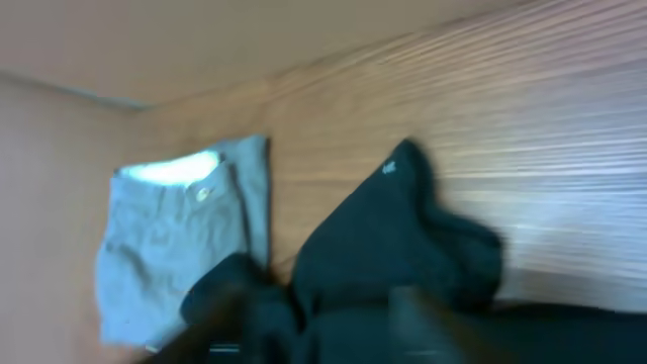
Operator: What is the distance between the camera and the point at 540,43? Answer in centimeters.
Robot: The depth is 27.8 centimeters.
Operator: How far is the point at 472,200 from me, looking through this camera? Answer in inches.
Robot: I'd say 11.2 inches.
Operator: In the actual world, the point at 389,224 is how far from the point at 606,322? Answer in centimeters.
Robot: It comes to 16.1 centimeters.
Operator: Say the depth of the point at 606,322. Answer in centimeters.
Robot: Looks like 20.2 centimeters.
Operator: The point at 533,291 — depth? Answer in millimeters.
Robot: Maybe 245 millimeters.
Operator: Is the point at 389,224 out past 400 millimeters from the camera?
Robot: No
